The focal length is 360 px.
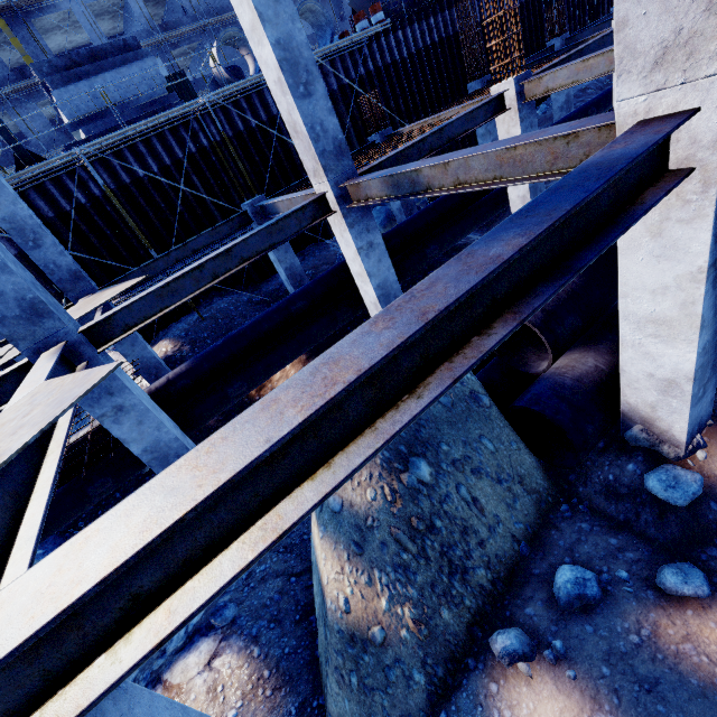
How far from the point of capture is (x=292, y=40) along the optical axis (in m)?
5.22

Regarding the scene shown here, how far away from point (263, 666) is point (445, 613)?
2.58m

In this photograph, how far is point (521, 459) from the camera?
172 inches

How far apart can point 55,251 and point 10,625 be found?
984cm

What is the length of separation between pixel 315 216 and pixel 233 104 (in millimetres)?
10275

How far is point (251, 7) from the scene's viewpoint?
492cm

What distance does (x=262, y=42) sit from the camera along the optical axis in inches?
204

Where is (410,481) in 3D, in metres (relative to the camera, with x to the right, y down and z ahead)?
(0.52, 1.22, 3.58)

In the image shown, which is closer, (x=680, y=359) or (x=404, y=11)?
(x=680, y=359)

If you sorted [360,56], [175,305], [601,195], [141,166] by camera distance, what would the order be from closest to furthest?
[601,195]
[175,305]
[141,166]
[360,56]

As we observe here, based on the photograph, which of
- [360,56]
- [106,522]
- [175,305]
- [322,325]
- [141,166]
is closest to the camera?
[106,522]

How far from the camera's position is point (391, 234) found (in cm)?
994

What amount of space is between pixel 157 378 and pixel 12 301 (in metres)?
6.01

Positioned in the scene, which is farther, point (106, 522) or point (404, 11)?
point (404, 11)

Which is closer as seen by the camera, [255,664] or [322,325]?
[255,664]

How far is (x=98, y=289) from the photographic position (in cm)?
894

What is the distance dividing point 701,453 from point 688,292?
6.67ft

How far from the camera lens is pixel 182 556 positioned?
1350 mm

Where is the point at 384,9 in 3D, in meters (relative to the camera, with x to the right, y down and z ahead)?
(1.18, -15.70, 16.12)

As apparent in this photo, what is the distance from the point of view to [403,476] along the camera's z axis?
3.56m

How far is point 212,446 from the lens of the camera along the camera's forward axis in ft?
4.58

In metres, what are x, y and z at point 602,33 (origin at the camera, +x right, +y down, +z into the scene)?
(6.83, -9.12, 10.05)

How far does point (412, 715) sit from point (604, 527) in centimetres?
276
